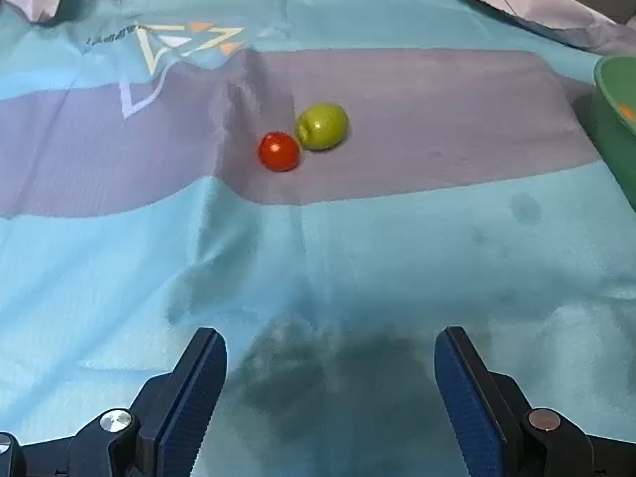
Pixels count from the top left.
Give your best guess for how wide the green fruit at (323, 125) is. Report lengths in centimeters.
Best guess: 3.9 centimeters.
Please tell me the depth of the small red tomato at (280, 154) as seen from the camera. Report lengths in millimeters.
Around 287 millimeters.
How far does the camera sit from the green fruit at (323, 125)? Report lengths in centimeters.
Estimated at 30.0 centimeters.
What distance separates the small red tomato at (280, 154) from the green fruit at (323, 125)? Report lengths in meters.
Approximately 0.038 meters.
